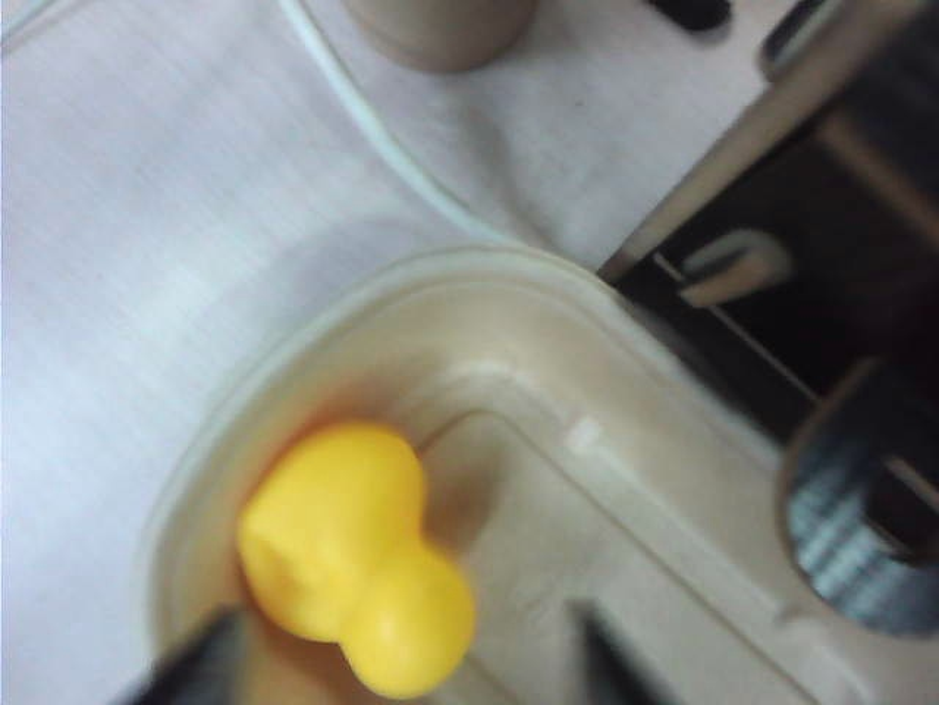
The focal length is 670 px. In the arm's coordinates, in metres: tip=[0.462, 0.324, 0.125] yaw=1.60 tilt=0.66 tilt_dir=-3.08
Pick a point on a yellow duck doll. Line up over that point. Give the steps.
Yellow duck doll: pixel (354, 551)
Going straight down, the gripper lands at: (439, 558)
Offset right in the image ≈ -0.017 m
Offset up in the image ≈ 0.000 m
Image right, in the arm's axes = (cos(yaw), sin(yaw)) = (cos(1.60), sin(1.60)) = (-0.029, 1.000)
Image up, in the arm's axes = (-sin(yaw), cos(yaw)) = (-1.000, -0.029)
Move = offset right × image right + offset up × image up = -0.017 × (-0.029, 1.000) + 0.000 × (-1.000, -0.029) = (0.000, -0.017) m
New position = tip + move = (0.462, 0.324) + (0.000, -0.017) = (0.462, 0.307) m
Distance to move = √(0.000² + (-0.017)²) = 0.017 m
Lined up to begin with (within 0.02 m)? 0.017 < 0.02, so yes
